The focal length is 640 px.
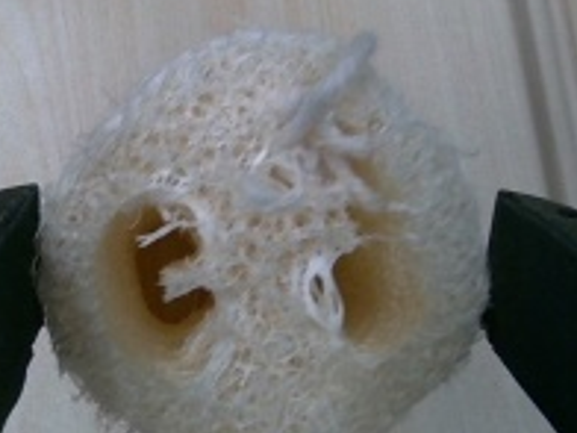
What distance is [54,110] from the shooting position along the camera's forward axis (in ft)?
0.546

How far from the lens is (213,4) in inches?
6.78

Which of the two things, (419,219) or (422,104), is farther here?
(422,104)

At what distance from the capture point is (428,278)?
3.73 inches

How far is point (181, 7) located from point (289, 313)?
0.362ft

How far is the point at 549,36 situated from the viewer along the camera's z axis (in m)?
0.179

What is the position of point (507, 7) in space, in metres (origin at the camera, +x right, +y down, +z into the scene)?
(0.058, -0.057, 0.179)

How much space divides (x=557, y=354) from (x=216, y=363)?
0.044 m

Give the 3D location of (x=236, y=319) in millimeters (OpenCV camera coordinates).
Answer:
(-8, 15, 92)

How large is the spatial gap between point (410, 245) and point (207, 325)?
31mm

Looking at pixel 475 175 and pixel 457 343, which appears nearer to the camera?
pixel 457 343

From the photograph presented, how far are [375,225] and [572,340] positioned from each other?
2.8 centimetres

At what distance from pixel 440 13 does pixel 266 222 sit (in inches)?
4.40

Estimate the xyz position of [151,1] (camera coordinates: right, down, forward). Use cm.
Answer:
(-3.8, -6.0, 17.1)

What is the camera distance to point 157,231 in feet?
0.299

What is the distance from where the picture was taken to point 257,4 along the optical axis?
173mm

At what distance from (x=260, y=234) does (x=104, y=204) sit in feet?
0.076

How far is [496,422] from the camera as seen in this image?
0.170 metres

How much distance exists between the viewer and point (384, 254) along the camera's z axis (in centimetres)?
9.7

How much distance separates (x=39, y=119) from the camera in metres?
0.166
